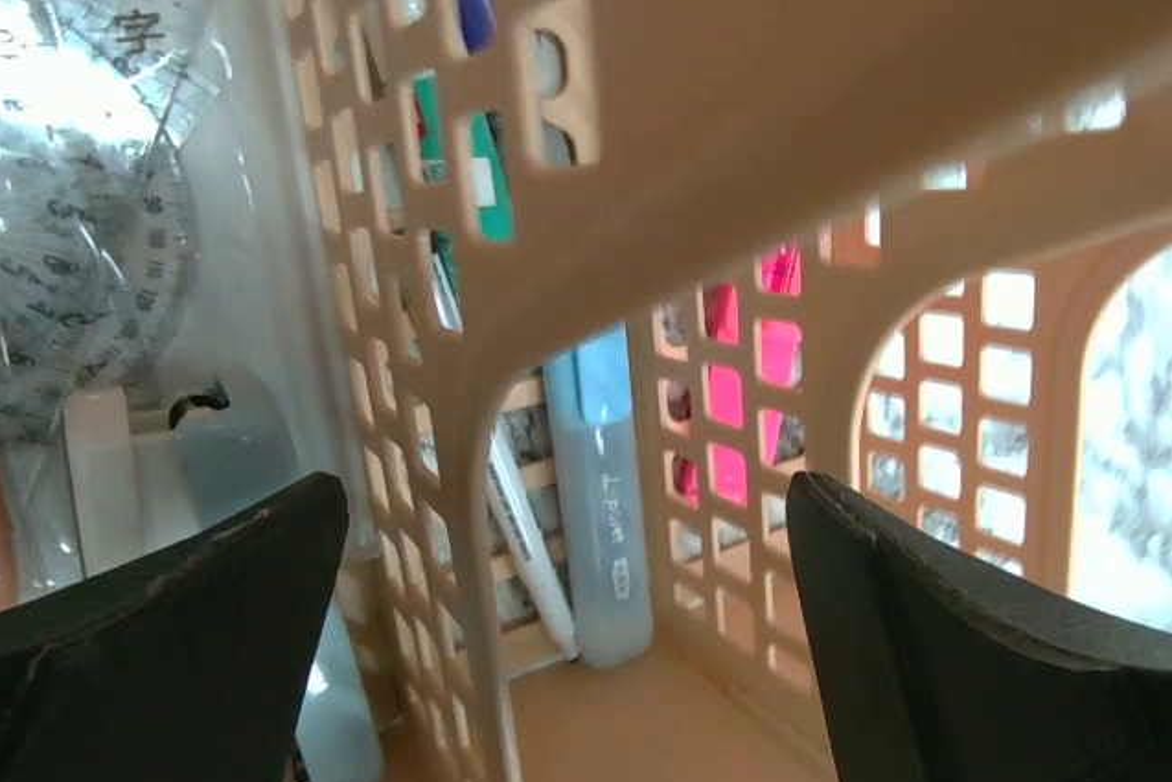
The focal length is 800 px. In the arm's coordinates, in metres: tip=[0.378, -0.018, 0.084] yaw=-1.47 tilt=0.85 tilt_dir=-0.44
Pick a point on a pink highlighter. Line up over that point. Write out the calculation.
Pink highlighter: at (733, 416)
Going straight down, the gripper lands at: (438, 421)
Offset right in the image ≈ 0.070 m
Offset up in the image ≈ 0.000 m
Image right, in the arm's axes = (cos(yaw), sin(yaw)) = (cos(-1.47), sin(-1.47)) = (0.101, -0.995)
Image up, in the arm's axes = (-sin(yaw), cos(yaw)) = (0.995, 0.101)
Move = offset right * image right + offset up * image up = 0.070 * (0.101, -0.995) + 0.000 * (0.995, 0.101) = (0.007, -0.070) m
New position = tip + move = (0.378, -0.018) + (0.007, -0.070) = (0.385, -0.088) m
Distance to move = sqrt(0.007^2 + (-0.070)^2) = 0.070 m
Lined up before the move (within 0.02 m)? 0.070 >= 0.02, so no
